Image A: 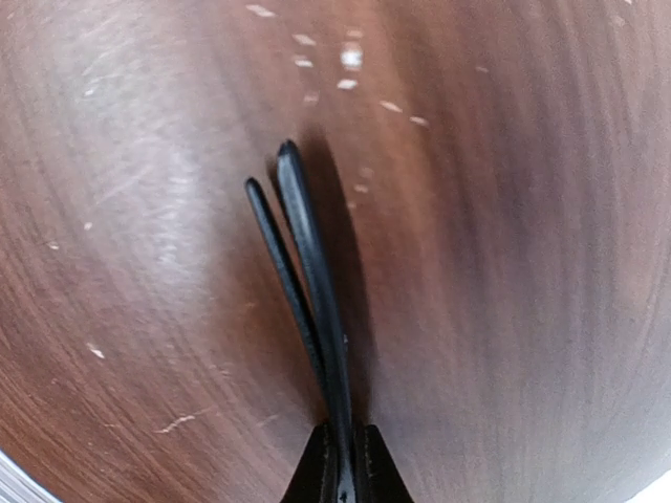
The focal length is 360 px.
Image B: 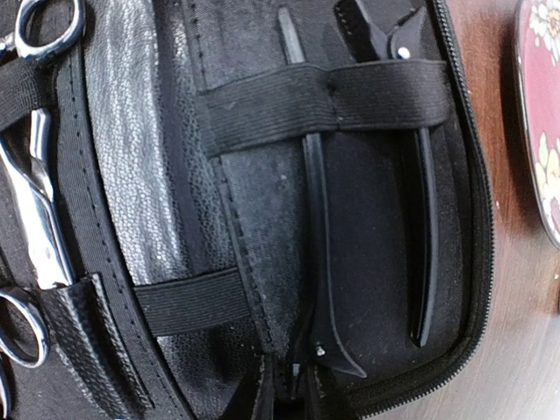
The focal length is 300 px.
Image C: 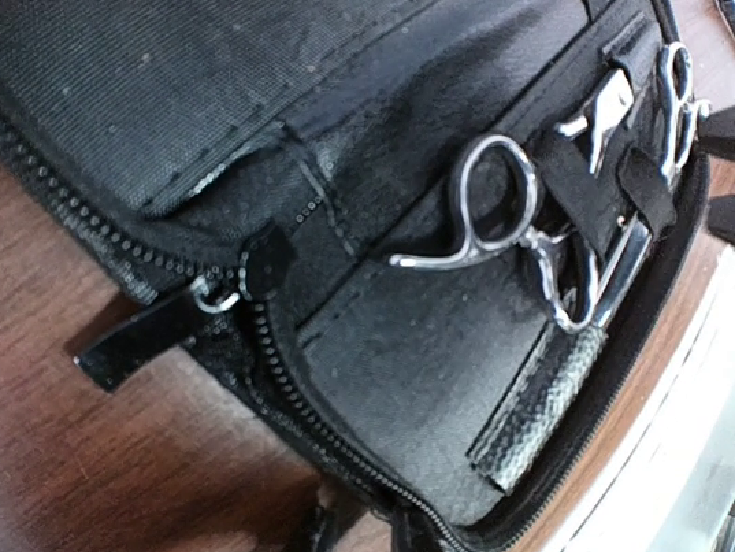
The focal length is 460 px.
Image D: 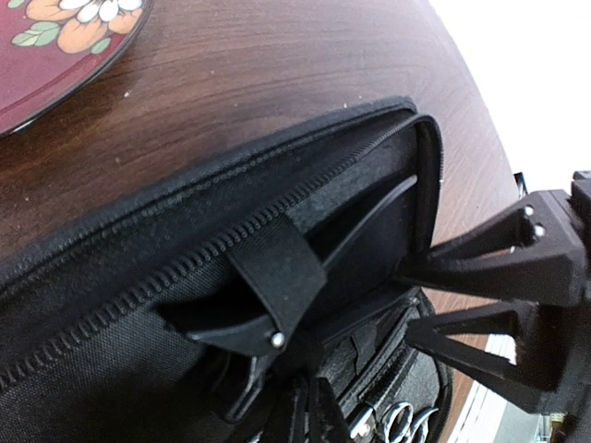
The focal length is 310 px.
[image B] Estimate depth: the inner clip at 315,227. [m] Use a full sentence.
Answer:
From the lens, the inner clip at 315,227 is about 0.088 meters away.
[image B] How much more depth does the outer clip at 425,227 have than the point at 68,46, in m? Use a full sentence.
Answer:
The depth of the outer clip at 425,227 exceeds that of the point at 68,46 by 0.033 meters.
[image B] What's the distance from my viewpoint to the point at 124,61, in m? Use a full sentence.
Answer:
The camera is separated from the point at 124,61 by 0.070 meters.
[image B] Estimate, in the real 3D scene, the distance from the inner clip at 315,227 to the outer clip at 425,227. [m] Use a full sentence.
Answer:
The distance of the inner clip at 315,227 from the outer clip at 425,227 is about 0.041 meters.
